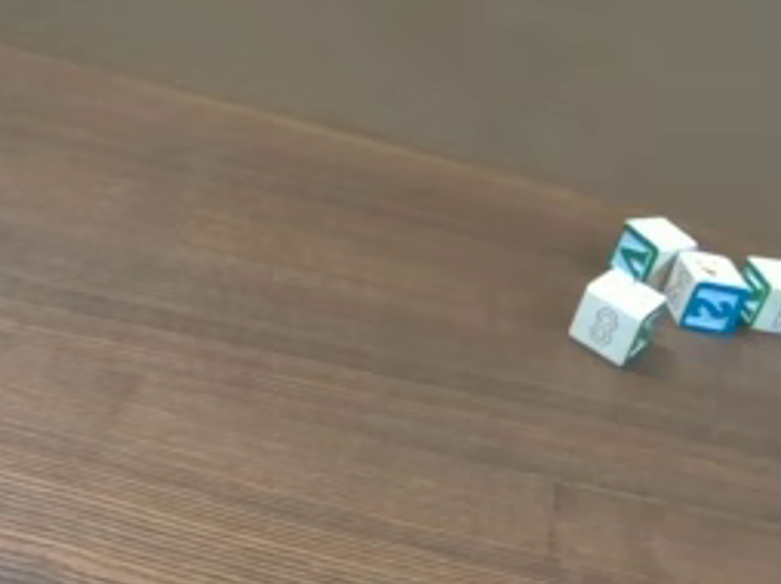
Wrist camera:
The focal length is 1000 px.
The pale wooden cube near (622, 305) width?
I'd say 3.5 centimeters.
